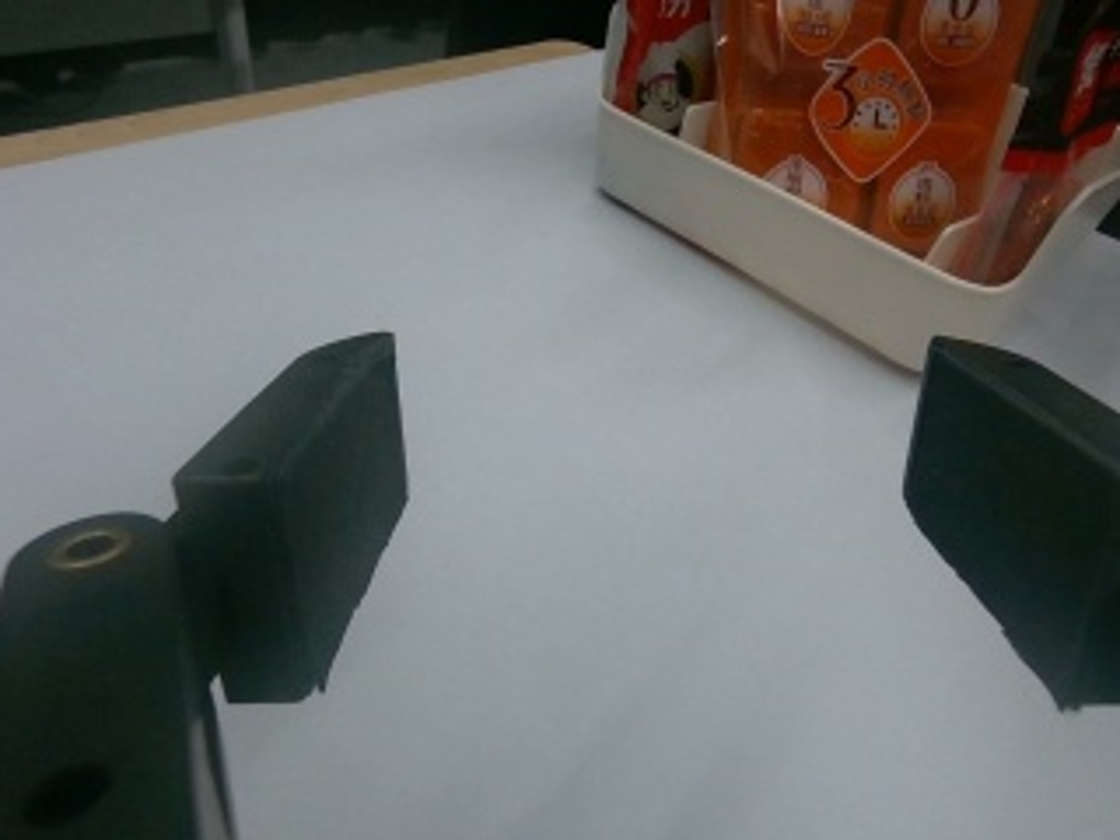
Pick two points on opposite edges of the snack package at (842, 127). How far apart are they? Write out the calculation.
Actual size ~ 13.3 cm
Opposite edges: (719, 127), (995, 127)
Apparent size = 995 - 719 = 276 px
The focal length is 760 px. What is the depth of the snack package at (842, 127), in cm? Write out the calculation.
Distance from the camera = focal length * actual size / apparent size = 760 * 13.3 / 276 = 36.6 cm
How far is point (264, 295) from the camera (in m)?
0.30
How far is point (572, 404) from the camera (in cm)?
28.2
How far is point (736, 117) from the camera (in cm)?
34.7
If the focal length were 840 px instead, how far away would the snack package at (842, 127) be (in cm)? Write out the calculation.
Distance from the camera = focal length * actual size / apparent size = 840 * 13.3 / 276 = 40.5 cm
